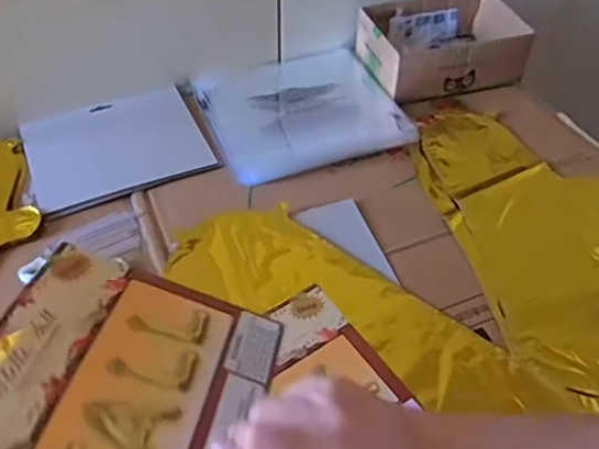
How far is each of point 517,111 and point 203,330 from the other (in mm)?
563

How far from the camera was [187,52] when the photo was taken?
0.797 m

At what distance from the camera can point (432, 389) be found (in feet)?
1.739

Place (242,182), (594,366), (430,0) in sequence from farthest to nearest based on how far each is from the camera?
(430,0) → (242,182) → (594,366)

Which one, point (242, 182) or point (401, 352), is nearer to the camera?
point (401, 352)

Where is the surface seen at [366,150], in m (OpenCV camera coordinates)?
(0.078, -0.086, 0.725)

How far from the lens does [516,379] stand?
1.756ft

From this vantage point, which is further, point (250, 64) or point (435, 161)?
point (250, 64)

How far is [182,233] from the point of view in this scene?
2.031 ft

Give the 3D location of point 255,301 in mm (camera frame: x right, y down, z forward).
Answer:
(-41, 72, 580)

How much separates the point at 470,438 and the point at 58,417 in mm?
237

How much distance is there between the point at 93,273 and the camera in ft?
1.357

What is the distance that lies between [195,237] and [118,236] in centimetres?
7.8

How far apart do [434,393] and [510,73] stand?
460 mm

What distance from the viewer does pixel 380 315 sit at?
1.861ft

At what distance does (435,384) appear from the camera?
0.532m

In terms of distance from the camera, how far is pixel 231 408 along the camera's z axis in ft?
1.181

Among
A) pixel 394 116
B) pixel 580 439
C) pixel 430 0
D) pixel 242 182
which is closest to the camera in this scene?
pixel 580 439

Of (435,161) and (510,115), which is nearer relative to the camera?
(435,161)

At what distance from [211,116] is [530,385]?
17.99 inches

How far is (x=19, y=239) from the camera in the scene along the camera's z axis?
61.5 cm

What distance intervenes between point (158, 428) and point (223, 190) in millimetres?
371

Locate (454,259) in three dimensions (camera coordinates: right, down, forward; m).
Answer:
(0.153, 0.035, 0.621)
